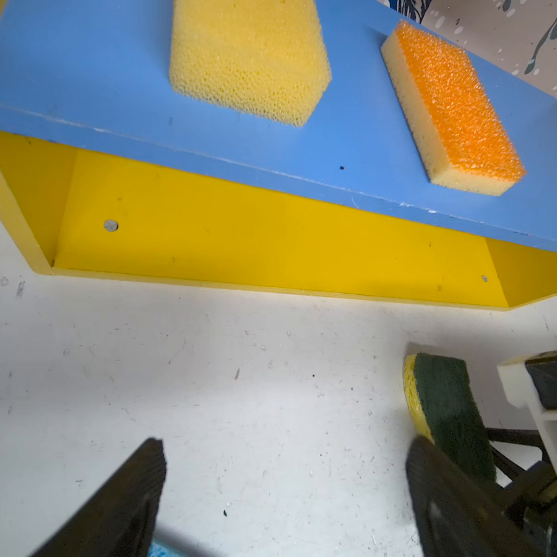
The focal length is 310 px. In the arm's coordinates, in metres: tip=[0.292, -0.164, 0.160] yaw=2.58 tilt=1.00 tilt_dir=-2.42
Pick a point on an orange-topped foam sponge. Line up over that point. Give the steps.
Orange-topped foam sponge: pixel (467, 149)
Spot straight below the gripper: (195, 445)
Gap right in the picture ≈ 0.109 m
Gap up in the picture ≈ 0.146 m
Picture right, in the arm's axes = (cos(yaw), sin(yaw)) = (cos(2.58), sin(2.58)) = (-0.846, 0.533)
Picture up, in the arm's axes = (-sin(yaw), cos(yaw)) = (-0.533, -0.846)
Move = gap right × picture right + gap up × picture up = 0.109 × (-0.846, 0.533) + 0.146 × (-0.533, -0.846) = (-0.170, -0.065) m
Target = tip + move = (0.292, -0.164) + (-0.170, -0.065) = (0.122, -0.229) m
Distance to move = √((-0.170)² + (-0.065)²) = 0.182 m
Lined up already (within 0.02 m)? 0.182 ≥ 0.02, so no
